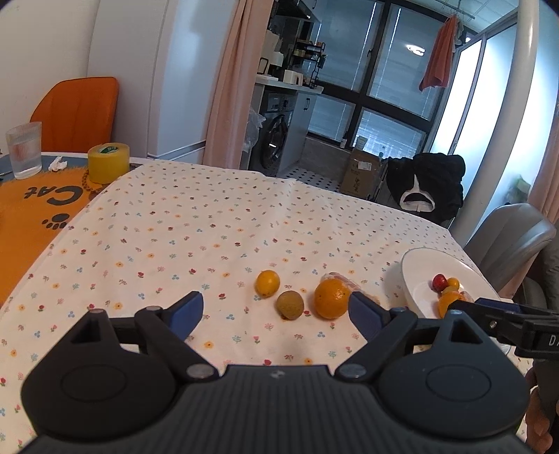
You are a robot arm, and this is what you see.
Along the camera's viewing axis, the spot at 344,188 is 250 centimetres out.
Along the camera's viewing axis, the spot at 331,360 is 21 centimetres out.
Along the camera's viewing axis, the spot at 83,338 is 7 centimetres out.
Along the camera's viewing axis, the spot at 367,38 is 206 centimetres out.
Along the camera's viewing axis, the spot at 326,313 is 24 centimetres out.
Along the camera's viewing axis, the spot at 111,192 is 31 centimetres out.
